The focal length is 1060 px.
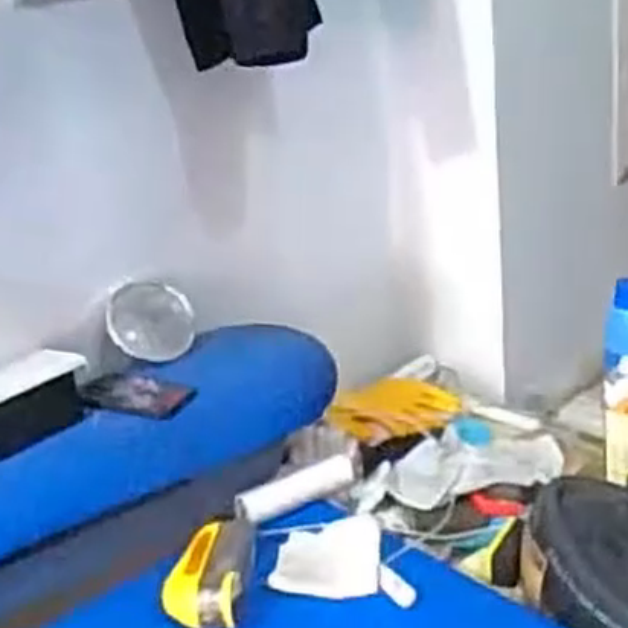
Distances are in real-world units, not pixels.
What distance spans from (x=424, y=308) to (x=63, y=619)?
828 mm

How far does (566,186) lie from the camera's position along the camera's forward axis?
217.6 cm

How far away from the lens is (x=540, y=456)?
1578 millimetres

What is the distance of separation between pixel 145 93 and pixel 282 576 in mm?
649

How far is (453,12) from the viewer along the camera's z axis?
159.8 cm

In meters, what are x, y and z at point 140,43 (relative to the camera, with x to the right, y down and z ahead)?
(-0.228, -0.356, 1.395)

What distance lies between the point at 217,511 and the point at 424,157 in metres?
0.669

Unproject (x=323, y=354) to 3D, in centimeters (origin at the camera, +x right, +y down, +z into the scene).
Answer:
(1.4, 5.6, 148.5)

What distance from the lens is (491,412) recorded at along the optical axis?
1784mm

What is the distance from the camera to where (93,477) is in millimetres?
1307

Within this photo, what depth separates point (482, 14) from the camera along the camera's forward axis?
1.571m

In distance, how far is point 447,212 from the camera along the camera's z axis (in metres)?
1.725

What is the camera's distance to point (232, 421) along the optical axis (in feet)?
4.621

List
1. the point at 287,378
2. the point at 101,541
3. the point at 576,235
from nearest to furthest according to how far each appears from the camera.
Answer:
the point at 101,541, the point at 287,378, the point at 576,235

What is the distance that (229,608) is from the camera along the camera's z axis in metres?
1.200

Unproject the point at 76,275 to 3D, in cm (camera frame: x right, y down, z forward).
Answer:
(-31.0, -5.2, 141.0)

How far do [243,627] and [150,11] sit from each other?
783 millimetres

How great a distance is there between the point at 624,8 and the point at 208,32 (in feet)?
2.896

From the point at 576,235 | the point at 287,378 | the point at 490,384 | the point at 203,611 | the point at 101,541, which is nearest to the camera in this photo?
the point at 203,611

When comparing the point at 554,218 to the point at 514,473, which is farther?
the point at 554,218

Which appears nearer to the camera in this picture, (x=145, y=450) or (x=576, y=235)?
(x=145, y=450)

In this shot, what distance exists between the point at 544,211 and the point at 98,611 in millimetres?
1314

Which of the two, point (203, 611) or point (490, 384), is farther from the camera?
point (490, 384)
